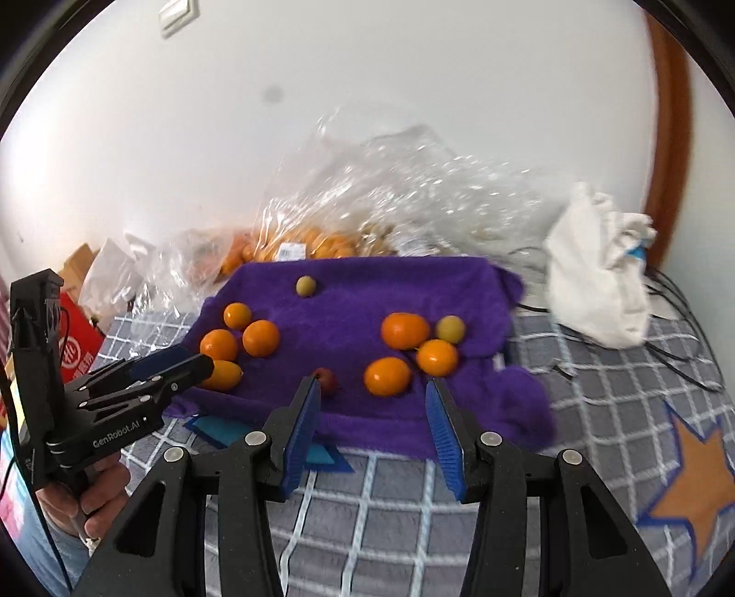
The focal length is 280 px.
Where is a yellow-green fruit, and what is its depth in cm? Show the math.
Position in the image: (450, 329)
Endpoints: (436, 323), (465, 334)
Size in pixels = sqrt((465 - 436)**2 + (334 - 323)**2) = 31 px
Actual size ~ 2.9 cm
Distance from the camera = focal length * actual size / size in pixels = 280 * 2.9 / 31 = 26.2 cm
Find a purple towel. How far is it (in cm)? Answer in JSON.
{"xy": [368, 294], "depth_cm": 33.1}
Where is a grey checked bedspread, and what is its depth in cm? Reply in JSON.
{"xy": [391, 505], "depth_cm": 16.1}
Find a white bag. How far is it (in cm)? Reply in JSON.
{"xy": [597, 285], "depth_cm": 20.2}
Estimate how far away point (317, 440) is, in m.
0.202
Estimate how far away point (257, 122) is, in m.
0.348
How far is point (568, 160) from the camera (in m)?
0.316
